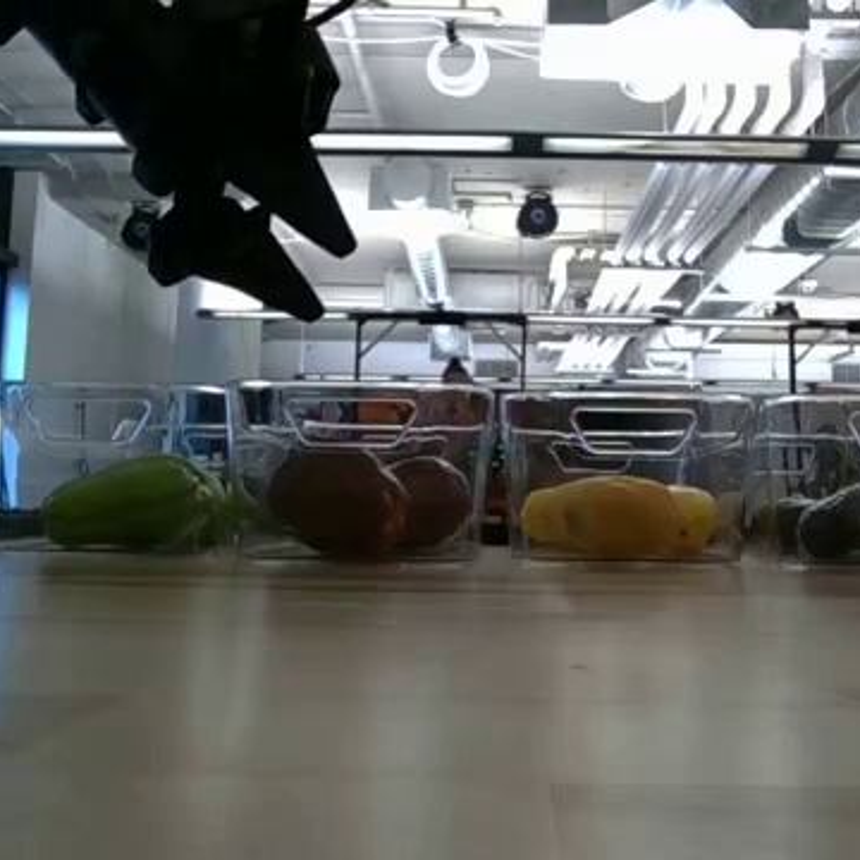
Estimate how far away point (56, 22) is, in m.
0.345
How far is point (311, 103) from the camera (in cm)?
40.6
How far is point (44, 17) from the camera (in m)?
0.347
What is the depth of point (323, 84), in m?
0.397
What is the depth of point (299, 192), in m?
0.332
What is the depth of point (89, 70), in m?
0.345
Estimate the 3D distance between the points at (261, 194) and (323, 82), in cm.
10.2
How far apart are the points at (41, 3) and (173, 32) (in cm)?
11.4
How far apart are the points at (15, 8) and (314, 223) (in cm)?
17.8
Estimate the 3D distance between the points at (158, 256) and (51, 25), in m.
0.109
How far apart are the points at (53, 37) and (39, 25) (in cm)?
1.0
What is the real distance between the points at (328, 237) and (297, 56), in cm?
11.0
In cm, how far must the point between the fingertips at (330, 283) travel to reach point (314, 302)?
2.7
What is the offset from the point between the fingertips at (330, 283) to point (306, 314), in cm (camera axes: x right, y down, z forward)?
-1.6, 1.2, 1.9
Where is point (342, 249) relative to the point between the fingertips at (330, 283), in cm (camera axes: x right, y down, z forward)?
1.1, -0.9, -2.7
